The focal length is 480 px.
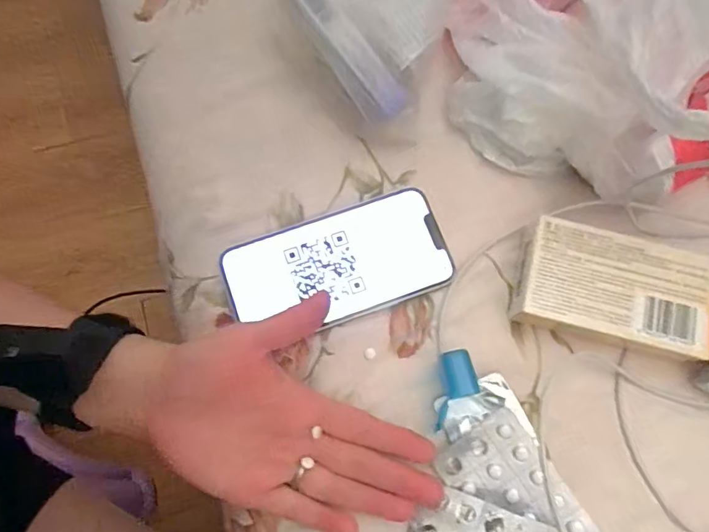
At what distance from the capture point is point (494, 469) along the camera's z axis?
0.907 feet

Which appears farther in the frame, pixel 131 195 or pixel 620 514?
pixel 131 195

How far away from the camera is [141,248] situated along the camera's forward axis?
0.879 metres

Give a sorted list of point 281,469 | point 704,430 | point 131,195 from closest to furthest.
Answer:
point 281,469, point 704,430, point 131,195

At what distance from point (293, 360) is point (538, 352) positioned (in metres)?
0.156

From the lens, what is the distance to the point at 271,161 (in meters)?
0.335

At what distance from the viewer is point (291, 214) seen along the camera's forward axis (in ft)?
1.057

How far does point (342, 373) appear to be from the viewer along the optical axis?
29.9cm

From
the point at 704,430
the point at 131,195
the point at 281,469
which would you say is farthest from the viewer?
the point at 131,195

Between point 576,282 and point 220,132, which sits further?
point 220,132

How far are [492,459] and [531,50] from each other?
0.263m

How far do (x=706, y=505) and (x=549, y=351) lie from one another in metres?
0.122

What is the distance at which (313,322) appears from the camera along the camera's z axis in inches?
11.11

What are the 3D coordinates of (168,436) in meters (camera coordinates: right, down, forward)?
(-0.107, 0.098, 0.270)

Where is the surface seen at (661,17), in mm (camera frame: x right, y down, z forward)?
(166, -135, 266)

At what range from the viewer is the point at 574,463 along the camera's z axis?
0.292 meters

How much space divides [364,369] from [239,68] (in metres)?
0.245

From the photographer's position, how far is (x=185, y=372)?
27.4 centimetres

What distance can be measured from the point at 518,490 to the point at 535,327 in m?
0.098

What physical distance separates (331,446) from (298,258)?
11.8 centimetres

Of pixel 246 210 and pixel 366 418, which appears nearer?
pixel 366 418

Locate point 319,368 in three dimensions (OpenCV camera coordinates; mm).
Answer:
(-22, 64, 300)

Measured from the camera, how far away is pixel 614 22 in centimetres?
27.7
